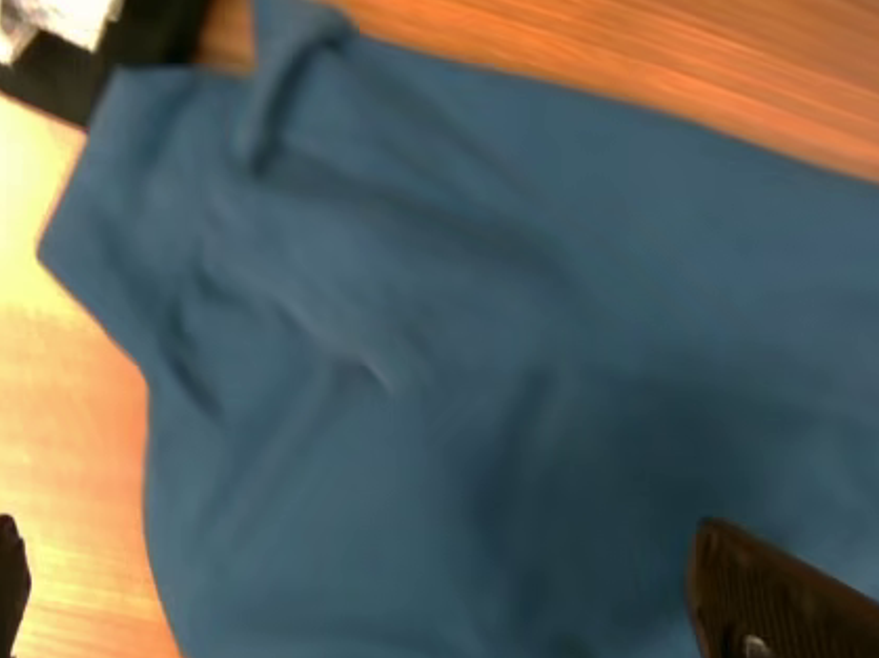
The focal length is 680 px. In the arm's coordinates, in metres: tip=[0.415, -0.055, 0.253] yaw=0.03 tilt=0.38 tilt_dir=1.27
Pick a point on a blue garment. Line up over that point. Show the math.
Blue garment: pixel (520, 326)
Where the gripper would land: (293, 320)
Gap right in the picture ≈ 0.126 m
Gap up in the picture ≈ -0.004 m
Picture right, in the arm's axes = (cos(yaw), sin(yaw)) = (cos(0.03), sin(0.03)) = (1.000, 0.030)
Picture up, in the arm's axes = (-sin(yaw), cos(yaw)) = (-0.030, 1.000)
Move = gap right × picture right + gap up × picture up = 0.126 × (1.000, 0.030) + (-0.004) × (-0.030, 1.000) = (0.126, 0.000) m
Goal = tip + move = (0.415, -0.055) + (0.126, 0.000) = (0.541, -0.055) m
Distance to move = √(0.126² + 0.000²) = 0.126 m
Lined up already (within 0.02 m)? 0.126 ≥ 0.02, so no
